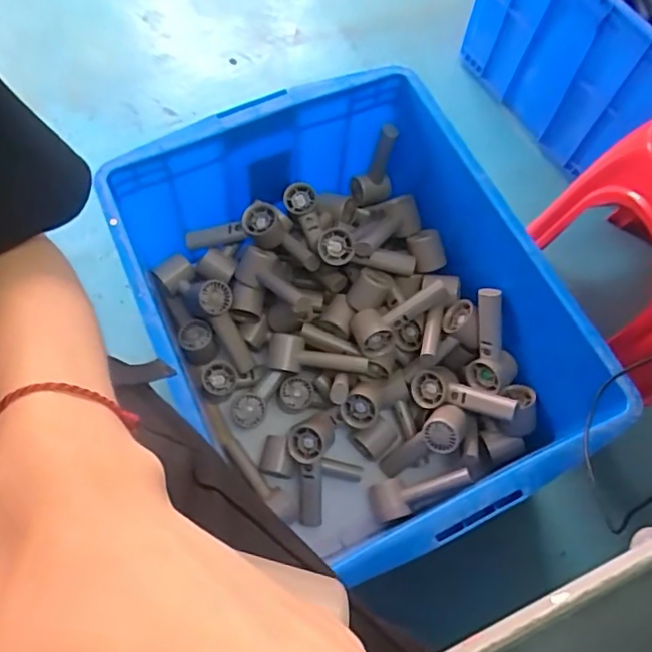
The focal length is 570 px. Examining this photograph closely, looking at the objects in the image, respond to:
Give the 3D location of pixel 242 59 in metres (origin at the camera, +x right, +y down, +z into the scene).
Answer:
(-0.180, -0.576, 1.227)

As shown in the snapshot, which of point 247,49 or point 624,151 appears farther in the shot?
point 247,49

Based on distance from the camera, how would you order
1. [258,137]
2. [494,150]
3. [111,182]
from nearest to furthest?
1. [111,182]
2. [258,137]
3. [494,150]

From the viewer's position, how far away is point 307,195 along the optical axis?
0.949m

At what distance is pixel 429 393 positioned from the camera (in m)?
0.868

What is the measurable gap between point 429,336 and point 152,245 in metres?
0.456

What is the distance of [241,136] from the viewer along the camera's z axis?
2.626 feet

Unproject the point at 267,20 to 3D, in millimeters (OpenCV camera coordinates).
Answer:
(-129, -679, 1261)

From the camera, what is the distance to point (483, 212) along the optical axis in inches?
31.76

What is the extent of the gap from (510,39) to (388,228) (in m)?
0.549

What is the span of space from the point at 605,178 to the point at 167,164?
23.57 inches

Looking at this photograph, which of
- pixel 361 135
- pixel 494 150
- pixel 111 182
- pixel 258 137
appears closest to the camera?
pixel 111 182

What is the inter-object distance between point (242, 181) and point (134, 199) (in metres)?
0.169

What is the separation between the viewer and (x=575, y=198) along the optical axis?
0.838 metres

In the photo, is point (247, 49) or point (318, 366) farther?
point (247, 49)

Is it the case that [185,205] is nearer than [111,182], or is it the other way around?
[111,182]

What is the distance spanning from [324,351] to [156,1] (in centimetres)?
92.1

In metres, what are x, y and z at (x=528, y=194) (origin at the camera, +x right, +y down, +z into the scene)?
(0.410, -0.266, 1.165)

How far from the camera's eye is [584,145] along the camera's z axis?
108.2cm

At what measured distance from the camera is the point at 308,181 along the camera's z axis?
953 millimetres

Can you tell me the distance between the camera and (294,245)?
0.904 m

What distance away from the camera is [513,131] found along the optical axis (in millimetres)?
1173

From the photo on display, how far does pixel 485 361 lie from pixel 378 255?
0.225 m
